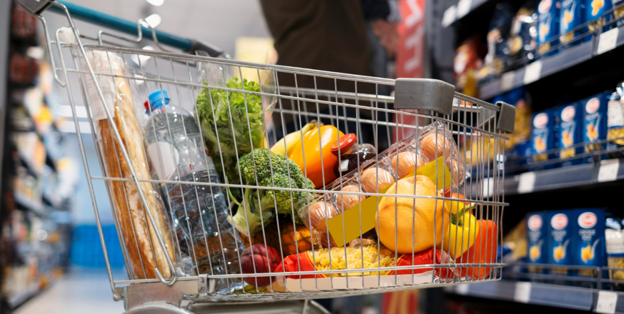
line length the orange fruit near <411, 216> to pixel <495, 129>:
240 millimeters
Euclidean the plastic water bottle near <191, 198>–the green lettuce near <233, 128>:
133 millimeters
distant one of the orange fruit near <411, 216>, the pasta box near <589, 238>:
the pasta box
